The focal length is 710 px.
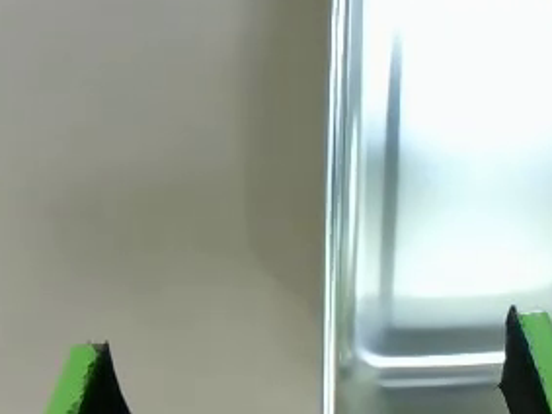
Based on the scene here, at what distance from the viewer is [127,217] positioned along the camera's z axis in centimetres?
23.9

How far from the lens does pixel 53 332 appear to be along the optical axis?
10.04 inches

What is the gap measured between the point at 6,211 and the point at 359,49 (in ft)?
0.438

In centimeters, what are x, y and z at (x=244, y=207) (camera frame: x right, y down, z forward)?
(-1.0, 0.0, 23.8)

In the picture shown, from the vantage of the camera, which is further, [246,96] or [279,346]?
[279,346]

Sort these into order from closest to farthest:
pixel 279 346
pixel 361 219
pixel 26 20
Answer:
pixel 26 20, pixel 361 219, pixel 279 346

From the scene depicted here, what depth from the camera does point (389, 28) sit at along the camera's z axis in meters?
0.215

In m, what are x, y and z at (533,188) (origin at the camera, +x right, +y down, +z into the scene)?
(0.090, -0.005, 0.236)

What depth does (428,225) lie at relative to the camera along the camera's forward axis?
24.0 centimetres

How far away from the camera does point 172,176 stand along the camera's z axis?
234mm

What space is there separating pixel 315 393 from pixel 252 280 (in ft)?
0.177

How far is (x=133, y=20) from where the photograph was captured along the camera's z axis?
0.709 feet

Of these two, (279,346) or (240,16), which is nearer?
(240,16)

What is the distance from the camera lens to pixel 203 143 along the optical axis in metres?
0.231

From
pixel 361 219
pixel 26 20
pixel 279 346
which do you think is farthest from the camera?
pixel 279 346

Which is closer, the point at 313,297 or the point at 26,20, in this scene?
the point at 26,20

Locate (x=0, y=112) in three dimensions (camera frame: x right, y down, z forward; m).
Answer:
(-0.093, -0.031, 0.226)

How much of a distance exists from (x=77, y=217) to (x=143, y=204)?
0.025 m

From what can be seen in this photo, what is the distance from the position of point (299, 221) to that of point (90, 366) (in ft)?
0.406

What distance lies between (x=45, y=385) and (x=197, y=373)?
0.201 ft

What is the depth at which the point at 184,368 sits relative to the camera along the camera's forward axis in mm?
260

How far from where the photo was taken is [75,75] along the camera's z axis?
0.222m

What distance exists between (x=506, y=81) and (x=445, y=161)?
0.034 m
